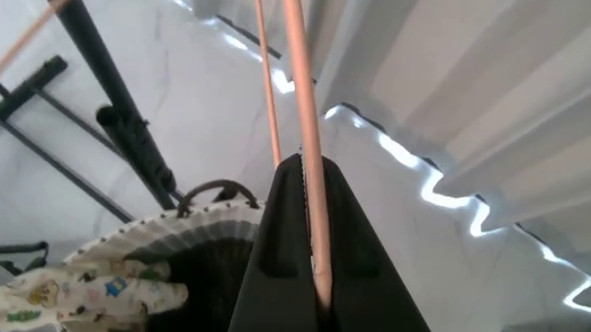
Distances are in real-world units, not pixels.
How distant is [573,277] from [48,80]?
1.816 meters

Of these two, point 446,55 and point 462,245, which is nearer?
point 446,55

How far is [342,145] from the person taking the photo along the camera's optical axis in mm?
1244

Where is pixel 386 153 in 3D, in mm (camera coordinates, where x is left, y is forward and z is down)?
(-304, 1253, -41)

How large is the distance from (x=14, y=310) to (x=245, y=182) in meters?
0.709

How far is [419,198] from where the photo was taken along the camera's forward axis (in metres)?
1.215

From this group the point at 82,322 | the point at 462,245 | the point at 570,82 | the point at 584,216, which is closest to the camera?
the point at 82,322

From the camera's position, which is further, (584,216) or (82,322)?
(584,216)

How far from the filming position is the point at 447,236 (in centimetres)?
118.7

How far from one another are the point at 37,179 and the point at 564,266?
1.669m

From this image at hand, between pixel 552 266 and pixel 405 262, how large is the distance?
489 mm

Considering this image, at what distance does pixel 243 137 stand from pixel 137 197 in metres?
0.380

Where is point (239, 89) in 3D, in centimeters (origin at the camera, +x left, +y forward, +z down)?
(19.7, 126.0, -26.4)

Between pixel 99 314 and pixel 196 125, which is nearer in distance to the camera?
pixel 99 314

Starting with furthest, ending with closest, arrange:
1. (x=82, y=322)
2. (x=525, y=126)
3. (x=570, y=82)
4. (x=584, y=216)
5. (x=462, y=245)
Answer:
(x=462, y=245) → (x=584, y=216) → (x=525, y=126) → (x=570, y=82) → (x=82, y=322)

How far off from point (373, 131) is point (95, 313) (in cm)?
98.0

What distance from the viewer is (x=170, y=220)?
64.8 cm

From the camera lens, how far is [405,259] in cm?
114.6

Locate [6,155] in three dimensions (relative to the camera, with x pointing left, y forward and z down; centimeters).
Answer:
(87.8, 104.4, -3.1)

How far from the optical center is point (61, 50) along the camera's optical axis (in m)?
1.203

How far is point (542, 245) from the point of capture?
1.213 meters

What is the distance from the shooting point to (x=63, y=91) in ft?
3.778

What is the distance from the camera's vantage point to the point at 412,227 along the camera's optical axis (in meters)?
1.182
